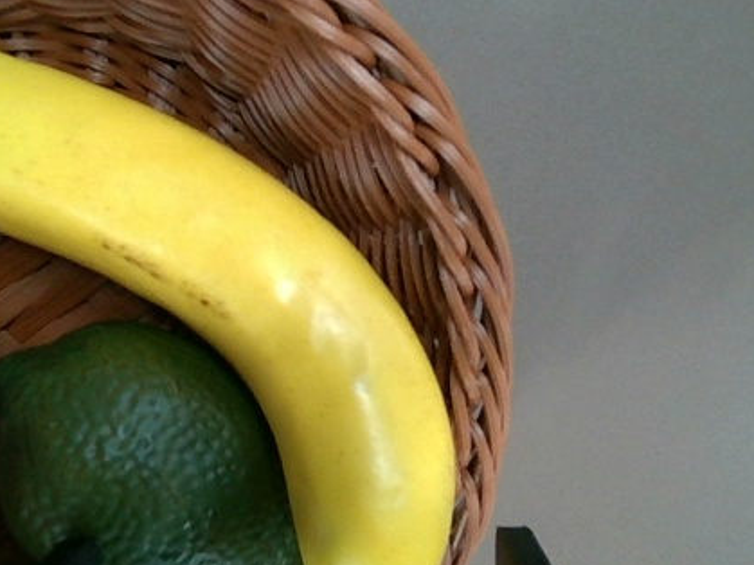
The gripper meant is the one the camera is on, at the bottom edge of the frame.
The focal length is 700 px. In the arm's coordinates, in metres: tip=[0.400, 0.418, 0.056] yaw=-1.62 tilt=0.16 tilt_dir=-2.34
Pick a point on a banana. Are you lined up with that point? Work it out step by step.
Banana: at (2, 143)
Spot straight below the gripper: (298, 544)
Offset right in the image ~ -0.054 m
Offset up in the image ~ 0.093 m
Image right, in the arm's axes = (cos(yaw), sin(yaw)) = (cos(-1.62), sin(-1.62)) = (-0.049, -0.999)
Image up, in the arm's axes = (-sin(yaw), cos(yaw)) = (0.999, -0.049)
Move = offset right * image right + offset up * image up = -0.054 * (-0.049, -0.999) + 0.093 * (0.999, -0.049) = (0.096, 0.049) m
Goal = tip + move = (0.400, 0.418) + (0.096, 0.049) = (0.496, 0.467) m
Length of the move = sqrt(0.096**2 + 0.049**2) = 0.108 m
Lined up (within 0.02 m)? 0.108 >= 0.02, so no
